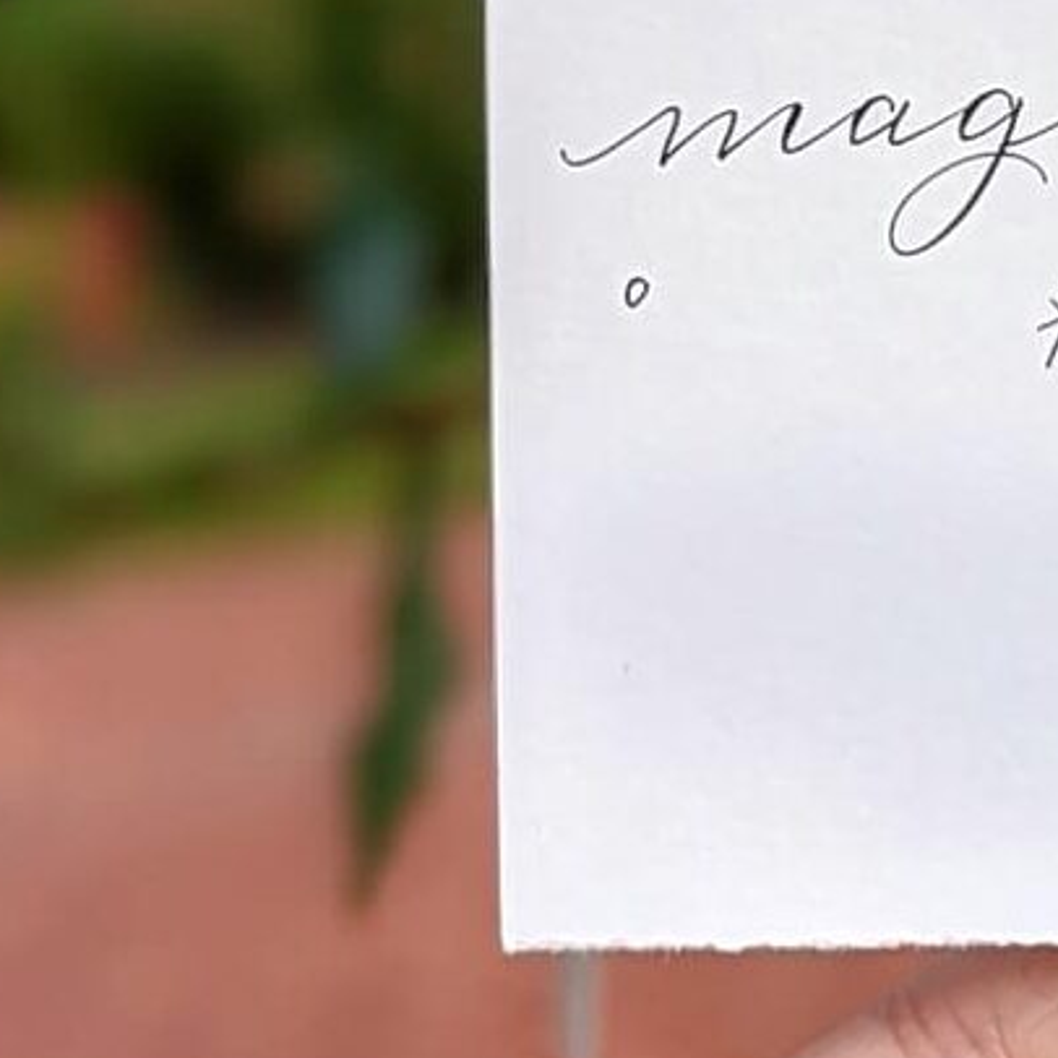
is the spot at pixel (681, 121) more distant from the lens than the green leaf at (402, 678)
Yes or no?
no
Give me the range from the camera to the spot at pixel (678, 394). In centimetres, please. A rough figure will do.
about 24 centimetres
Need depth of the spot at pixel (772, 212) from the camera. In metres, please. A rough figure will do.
about 0.25 metres
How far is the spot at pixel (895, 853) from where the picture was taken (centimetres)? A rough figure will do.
about 24 centimetres
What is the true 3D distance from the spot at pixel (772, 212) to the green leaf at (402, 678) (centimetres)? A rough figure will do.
about 10 centimetres
